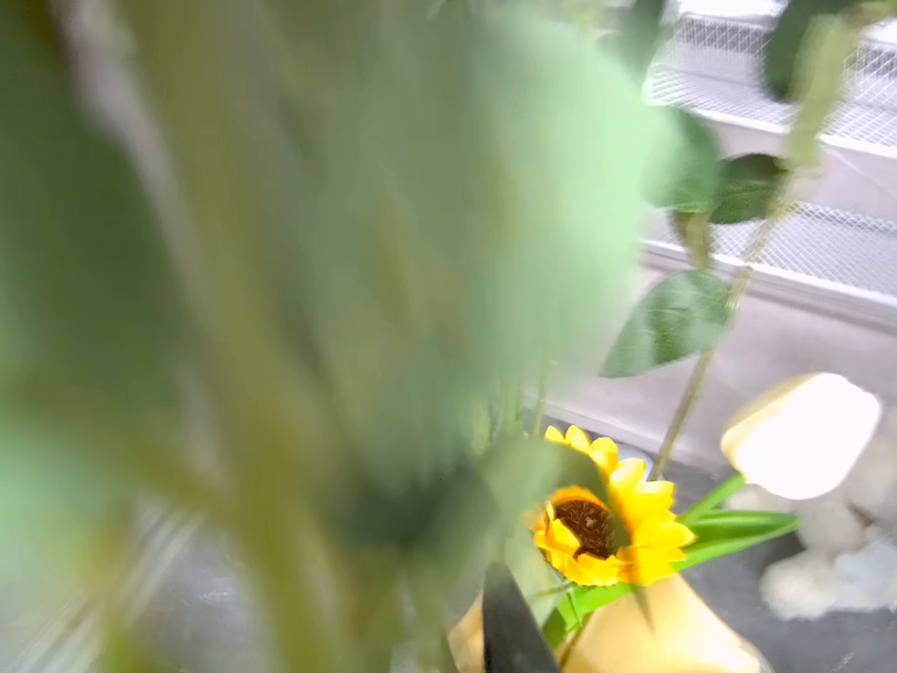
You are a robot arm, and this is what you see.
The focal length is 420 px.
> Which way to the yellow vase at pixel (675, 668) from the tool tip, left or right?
right
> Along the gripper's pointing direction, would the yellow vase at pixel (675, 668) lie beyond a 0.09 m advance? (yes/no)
no
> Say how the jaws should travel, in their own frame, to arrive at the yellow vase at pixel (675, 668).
right 0.111 m, down 0.121 m, forward 0.051 m
